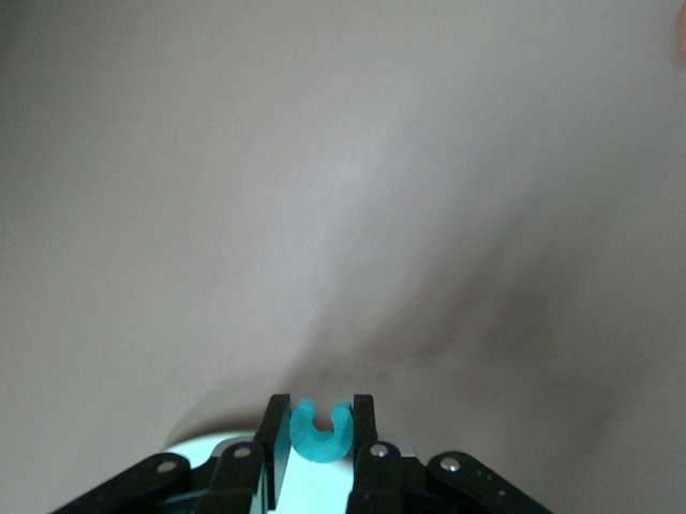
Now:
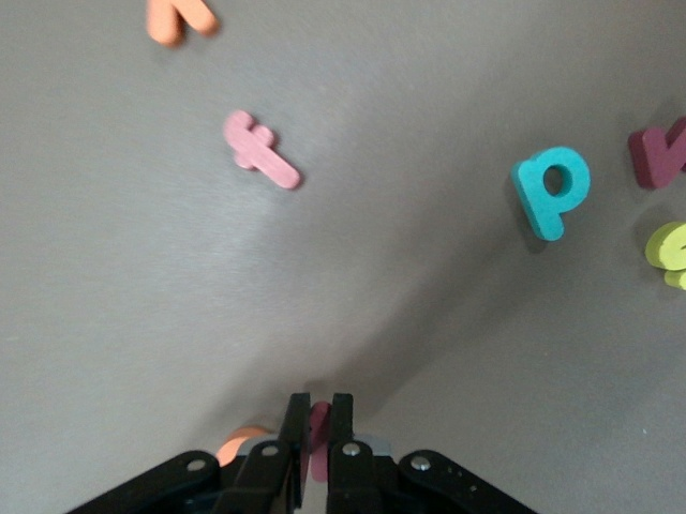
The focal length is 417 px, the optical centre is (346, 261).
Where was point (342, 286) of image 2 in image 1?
out of view
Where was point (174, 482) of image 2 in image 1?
on the gripper
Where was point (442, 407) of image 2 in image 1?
out of view
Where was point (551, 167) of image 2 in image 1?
out of view
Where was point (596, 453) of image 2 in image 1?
out of view
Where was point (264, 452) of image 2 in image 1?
on the gripper
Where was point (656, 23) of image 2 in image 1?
out of view
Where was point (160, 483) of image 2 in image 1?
on the gripper
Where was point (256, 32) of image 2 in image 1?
out of view
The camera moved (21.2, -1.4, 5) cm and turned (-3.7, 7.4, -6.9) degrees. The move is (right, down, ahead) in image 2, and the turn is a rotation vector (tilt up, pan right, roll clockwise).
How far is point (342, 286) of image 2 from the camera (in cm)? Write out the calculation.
In image 1: out of view, so can't triangulate
Depth by eye ≈ 16.3 cm
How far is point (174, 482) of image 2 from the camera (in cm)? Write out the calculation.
In image 1: it moves with the camera, so can't triangulate
Depth by eye ≈ 10.2 cm
